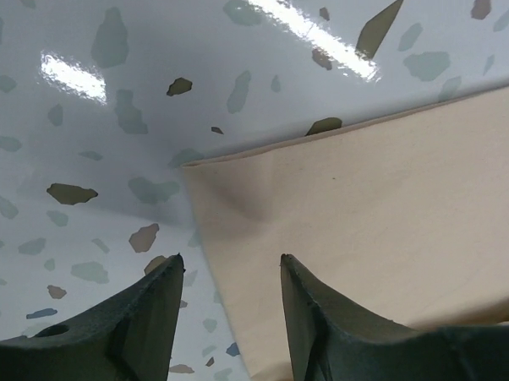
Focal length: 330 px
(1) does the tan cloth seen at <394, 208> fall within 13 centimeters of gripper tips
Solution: yes
